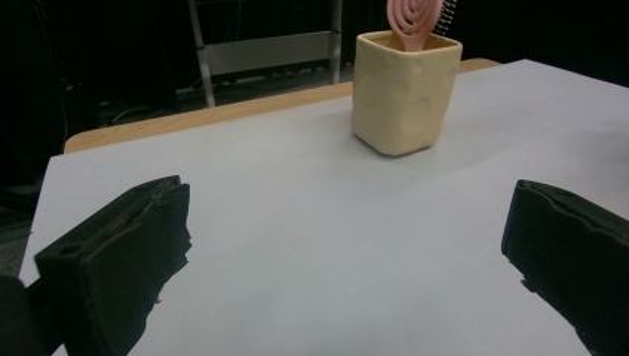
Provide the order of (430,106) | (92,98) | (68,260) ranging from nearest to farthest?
(68,260) → (430,106) → (92,98)

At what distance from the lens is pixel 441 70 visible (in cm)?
30.0

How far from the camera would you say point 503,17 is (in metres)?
1.058

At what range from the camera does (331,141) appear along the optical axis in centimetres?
37.5

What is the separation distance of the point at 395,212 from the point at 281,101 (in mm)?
308

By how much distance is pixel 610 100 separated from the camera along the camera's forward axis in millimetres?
476

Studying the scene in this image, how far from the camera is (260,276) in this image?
224mm

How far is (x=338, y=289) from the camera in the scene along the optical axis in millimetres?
217

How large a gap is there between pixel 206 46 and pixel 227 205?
1.499 m

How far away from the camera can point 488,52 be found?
113.7 centimetres

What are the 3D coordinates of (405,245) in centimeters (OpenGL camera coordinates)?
(7.0, -5.2, -24.8)

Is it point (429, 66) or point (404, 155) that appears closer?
point (429, 66)

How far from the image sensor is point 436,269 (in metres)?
0.231

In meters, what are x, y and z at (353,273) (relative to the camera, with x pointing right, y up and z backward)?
(0.028, -0.067, -0.227)

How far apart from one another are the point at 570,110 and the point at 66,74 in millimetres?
1771

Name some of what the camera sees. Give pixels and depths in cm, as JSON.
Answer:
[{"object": "cup", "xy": [404, 89], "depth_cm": 29.7}]

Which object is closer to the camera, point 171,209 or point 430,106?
point 171,209

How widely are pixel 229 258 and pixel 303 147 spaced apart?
0.166 m
